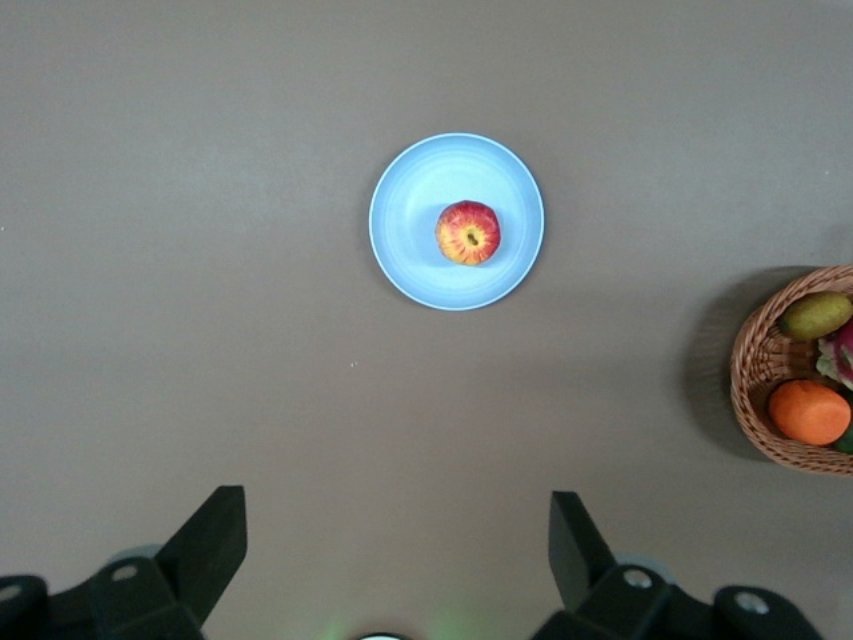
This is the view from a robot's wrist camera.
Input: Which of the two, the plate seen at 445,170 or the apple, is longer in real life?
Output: the plate
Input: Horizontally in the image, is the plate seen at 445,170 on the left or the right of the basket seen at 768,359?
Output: left
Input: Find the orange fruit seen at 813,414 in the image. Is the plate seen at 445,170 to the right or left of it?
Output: left
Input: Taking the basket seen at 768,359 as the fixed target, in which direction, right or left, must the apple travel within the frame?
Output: right
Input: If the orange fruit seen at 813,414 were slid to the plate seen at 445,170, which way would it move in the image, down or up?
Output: up
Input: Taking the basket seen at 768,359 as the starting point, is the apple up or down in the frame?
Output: up
